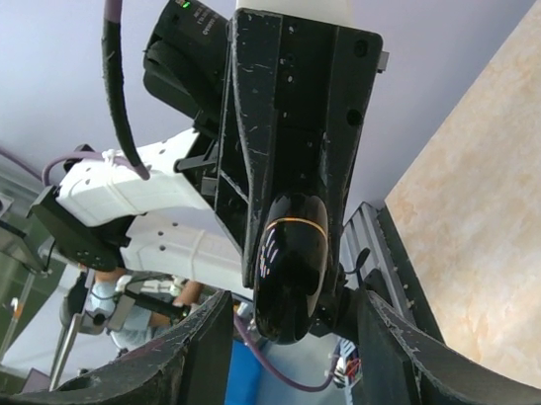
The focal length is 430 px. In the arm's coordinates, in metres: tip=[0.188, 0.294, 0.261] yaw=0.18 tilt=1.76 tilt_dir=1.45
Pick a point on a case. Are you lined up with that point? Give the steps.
Case: pixel (289, 261)
Where the gripper would land if lowered vertically: (296, 298)
Gap right in the image ≈ 0.014 m
Gap up in the image ≈ -0.006 m, after correcting for the viewing angle (in raw pixels, the point is above the landing spot)
Image right, in the arm's axes = (cos(yaw), sin(yaw)) = (cos(0.18), sin(0.18)) = (0.984, 0.179)
Image up, in the arm's axes = (-sin(yaw), cos(yaw)) = (-0.179, 0.984)
Move = gap right × image right + gap up × image up = 0.014 × (0.984, 0.179) + (-0.006) × (-0.179, 0.984) = (0.015, -0.003) m
Target = tip + move = (0.188, 0.294) + (0.015, -0.003) = (0.203, 0.291) m
Distance to move = √(0.015² + (-0.003)²) = 0.015 m
Lined up (within 0.02 m)? 0.015 < 0.02, so yes
